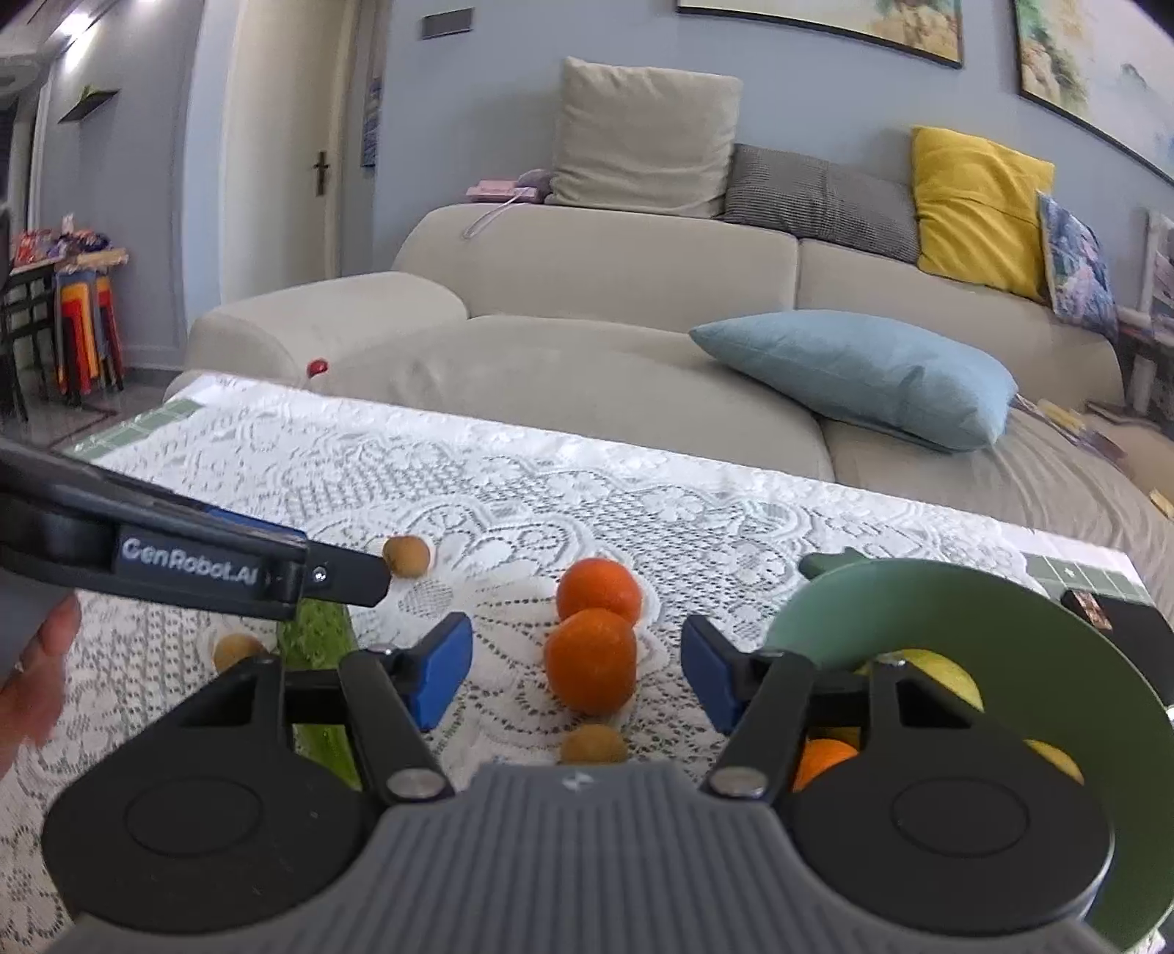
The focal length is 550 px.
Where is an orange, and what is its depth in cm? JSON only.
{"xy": [588, 654], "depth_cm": 21.9}
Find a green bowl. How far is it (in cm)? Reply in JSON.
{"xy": [947, 610], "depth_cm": 20.4}
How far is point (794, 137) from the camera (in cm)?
109.3
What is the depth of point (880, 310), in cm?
103.7
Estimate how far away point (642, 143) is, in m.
1.116
